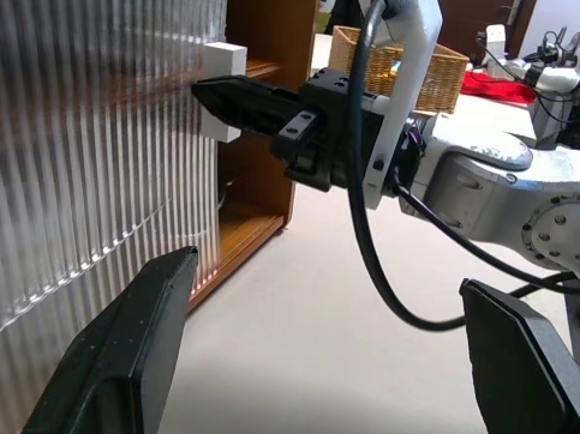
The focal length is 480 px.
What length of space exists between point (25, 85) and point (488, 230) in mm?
212

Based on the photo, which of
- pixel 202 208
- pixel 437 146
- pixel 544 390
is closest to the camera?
pixel 544 390

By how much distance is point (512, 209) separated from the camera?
0.230m

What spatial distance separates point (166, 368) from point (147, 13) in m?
0.178

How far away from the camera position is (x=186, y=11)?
0.240 meters

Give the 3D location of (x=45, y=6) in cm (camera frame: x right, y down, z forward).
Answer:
(-8.1, -7.0, 16.2)

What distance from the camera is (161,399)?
79mm

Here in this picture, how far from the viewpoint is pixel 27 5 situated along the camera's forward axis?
6.10 inches

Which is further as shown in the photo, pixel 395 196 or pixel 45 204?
pixel 395 196

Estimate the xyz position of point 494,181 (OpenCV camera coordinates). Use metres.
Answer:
(0.098, -0.017, 0.226)

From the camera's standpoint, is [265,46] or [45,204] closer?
[45,204]

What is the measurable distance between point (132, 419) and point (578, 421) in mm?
65

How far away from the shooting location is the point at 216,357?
0.307m

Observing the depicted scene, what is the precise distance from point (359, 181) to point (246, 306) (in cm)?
18.6

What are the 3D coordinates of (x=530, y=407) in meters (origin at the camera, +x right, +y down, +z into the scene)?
(0.040, 0.032, 0.076)

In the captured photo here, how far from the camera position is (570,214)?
0.223 meters

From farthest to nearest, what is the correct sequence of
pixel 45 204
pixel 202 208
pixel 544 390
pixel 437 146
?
pixel 202 208 > pixel 437 146 > pixel 45 204 > pixel 544 390

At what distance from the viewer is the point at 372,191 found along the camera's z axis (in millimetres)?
241

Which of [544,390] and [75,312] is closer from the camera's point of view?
[544,390]

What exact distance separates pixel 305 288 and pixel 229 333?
0.083 m

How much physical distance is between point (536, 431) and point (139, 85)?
207 millimetres

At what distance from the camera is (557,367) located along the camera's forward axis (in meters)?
0.073

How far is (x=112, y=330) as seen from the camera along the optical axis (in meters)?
0.074
